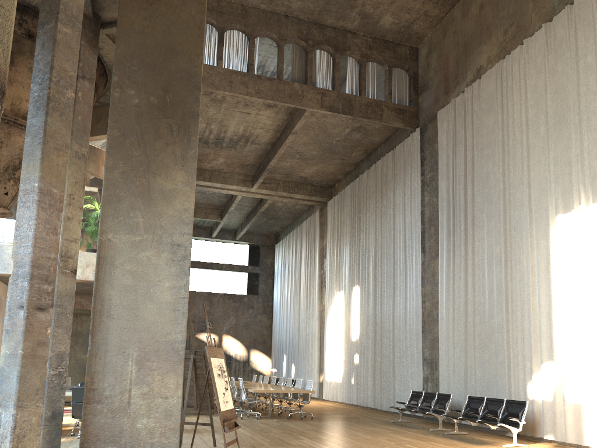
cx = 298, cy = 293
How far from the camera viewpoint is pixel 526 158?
1106cm

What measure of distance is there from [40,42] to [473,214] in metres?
10.1

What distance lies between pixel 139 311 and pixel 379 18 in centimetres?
1297

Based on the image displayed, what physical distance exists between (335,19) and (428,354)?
1018 centimetres

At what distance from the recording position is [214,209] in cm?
2654

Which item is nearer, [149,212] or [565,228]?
[149,212]

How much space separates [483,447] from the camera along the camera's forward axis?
364 inches

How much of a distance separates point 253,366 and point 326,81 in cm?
1864

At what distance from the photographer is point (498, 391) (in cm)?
1138

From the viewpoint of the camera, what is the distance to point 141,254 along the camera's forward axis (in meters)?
6.19

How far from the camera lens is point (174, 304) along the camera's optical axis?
6229 mm

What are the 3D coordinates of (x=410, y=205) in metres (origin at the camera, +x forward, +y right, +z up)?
(15.73, 3.45, 2.71)

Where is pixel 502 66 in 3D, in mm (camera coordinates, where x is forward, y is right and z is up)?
(12081, 4805, 5339)

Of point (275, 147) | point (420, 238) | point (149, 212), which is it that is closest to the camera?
point (149, 212)

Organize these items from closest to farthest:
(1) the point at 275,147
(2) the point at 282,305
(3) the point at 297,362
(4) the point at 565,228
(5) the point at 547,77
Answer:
(4) the point at 565,228
(5) the point at 547,77
(1) the point at 275,147
(3) the point at 297,362
(2) the point at 282,305

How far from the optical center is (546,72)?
10.8 metres

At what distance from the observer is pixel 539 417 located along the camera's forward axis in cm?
1026

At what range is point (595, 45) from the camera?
31.4 ft

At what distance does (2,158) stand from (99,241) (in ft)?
10.5

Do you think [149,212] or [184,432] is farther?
[184,432]

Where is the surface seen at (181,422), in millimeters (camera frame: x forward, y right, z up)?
(7929, -1809, -2000)

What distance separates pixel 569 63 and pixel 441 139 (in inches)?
176

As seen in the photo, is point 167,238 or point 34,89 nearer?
point 34,89
